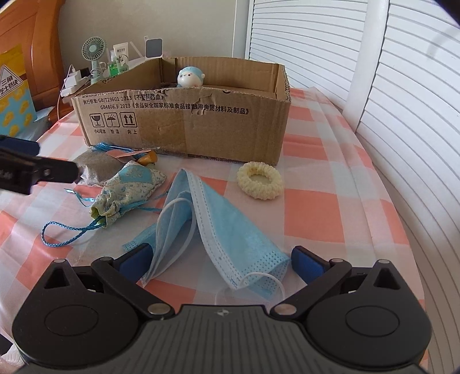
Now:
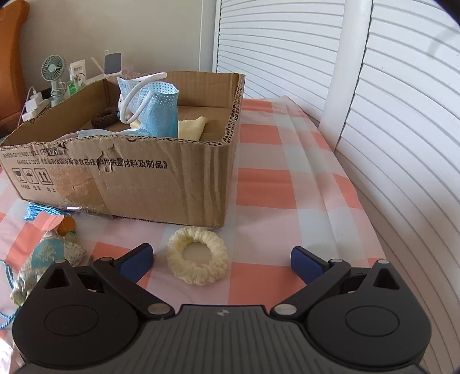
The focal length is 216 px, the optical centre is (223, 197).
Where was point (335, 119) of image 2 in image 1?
[356, 107]
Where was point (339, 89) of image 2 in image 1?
[359, 82]
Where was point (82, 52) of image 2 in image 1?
[121, 37]
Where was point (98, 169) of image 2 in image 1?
[191, 112]
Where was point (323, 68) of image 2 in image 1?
[347, 64]
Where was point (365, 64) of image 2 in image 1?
[381, 63]
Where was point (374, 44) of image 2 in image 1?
[388, 47]
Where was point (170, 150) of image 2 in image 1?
[252, 101]
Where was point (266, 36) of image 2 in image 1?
[298, 34]
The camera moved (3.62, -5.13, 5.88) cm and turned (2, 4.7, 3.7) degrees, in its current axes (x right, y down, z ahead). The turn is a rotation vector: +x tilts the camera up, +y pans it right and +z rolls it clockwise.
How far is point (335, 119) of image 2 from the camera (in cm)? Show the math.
Match in image 1: (356, 107)
Lens distortion: too large to triangulate
Depth by eye ≈ 28.8 cm
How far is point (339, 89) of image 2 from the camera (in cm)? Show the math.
Match in image 1: (359, 82)
Lens distortion: too large to triangulate
Depth by eye ≈ 26.1 cm
